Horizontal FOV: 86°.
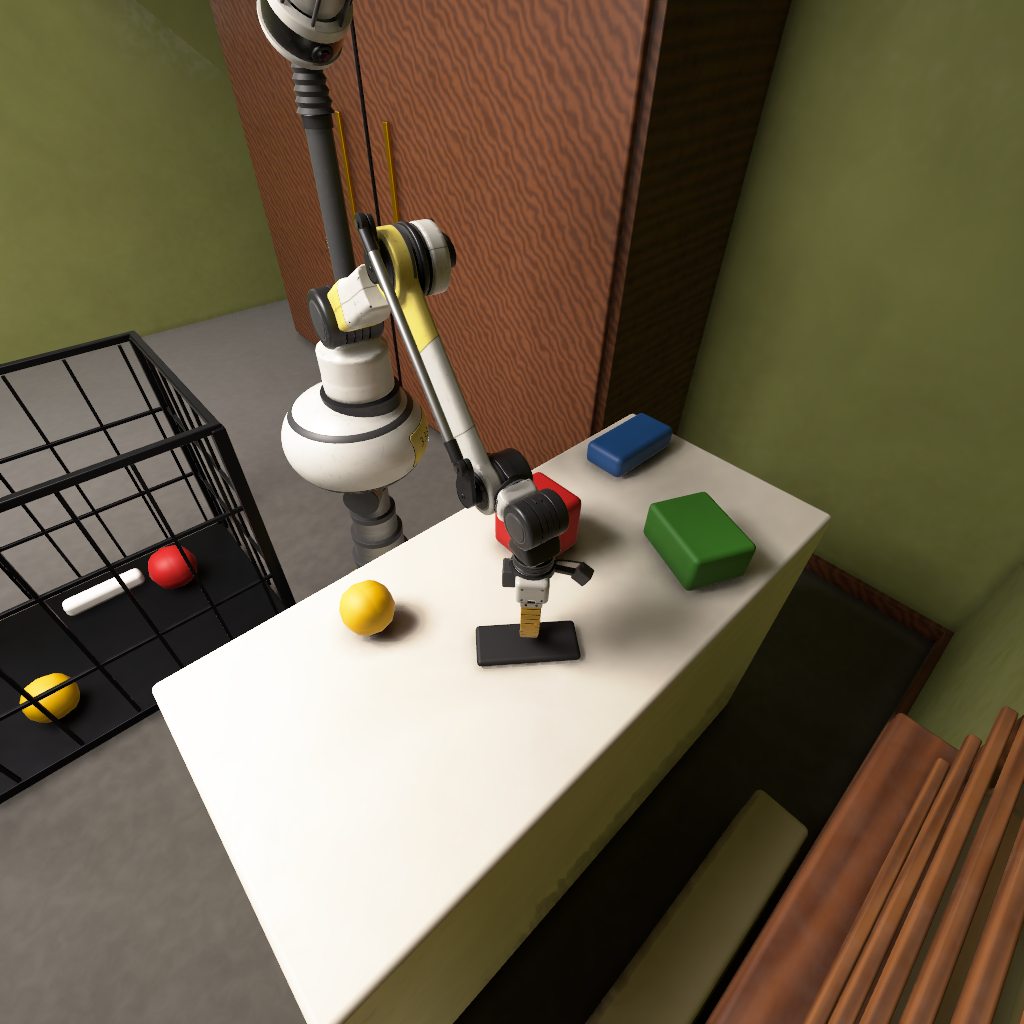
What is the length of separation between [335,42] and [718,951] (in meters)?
1.911

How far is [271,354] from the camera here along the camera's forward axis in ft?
11.799

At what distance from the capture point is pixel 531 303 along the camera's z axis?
6.347 feet

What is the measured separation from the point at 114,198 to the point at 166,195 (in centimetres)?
28.9

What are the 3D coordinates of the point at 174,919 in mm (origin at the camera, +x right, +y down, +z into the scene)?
(-845, 1021, 1361)

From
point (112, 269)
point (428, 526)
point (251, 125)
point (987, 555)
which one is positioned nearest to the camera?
point (987, 555)

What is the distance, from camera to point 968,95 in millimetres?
1343

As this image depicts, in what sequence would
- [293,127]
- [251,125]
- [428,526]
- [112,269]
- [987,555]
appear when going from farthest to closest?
[112,269], [251,125], [293,127], [428,526], [987,555]

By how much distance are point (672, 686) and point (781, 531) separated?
48.1 cm

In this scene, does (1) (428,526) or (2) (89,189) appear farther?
(2) (89,189)

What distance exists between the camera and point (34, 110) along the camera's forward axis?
2.895 metres

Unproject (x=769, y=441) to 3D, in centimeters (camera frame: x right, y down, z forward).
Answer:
(102.3, -28.0, 215.9)

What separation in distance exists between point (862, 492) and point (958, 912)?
1.798 metres

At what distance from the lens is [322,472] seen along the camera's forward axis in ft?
3.880

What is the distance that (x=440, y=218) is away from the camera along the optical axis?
6.870 feet

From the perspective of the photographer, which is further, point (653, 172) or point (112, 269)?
point (112, 269)

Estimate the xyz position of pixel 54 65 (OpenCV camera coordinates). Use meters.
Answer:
(-2.409, -2.352, 2.862)

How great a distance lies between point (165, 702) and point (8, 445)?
288.9cm

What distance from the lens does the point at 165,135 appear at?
3.303 metres

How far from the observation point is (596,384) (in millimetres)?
1882

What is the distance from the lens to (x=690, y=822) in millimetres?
1545

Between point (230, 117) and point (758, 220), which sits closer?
point (758, 220)

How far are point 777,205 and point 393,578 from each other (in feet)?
5.629
